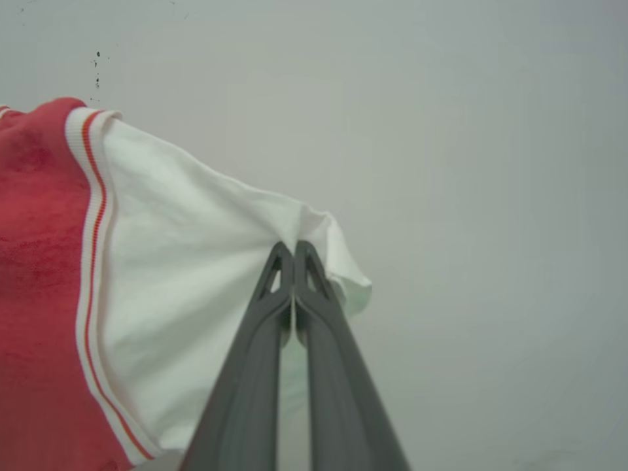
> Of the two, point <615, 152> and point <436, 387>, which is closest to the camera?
point <615, 152>
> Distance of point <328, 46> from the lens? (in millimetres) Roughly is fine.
291 mm
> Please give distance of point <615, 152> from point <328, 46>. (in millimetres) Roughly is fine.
270 mm
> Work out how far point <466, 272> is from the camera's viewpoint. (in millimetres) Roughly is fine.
318 mm
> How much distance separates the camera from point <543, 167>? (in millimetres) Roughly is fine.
296 mm
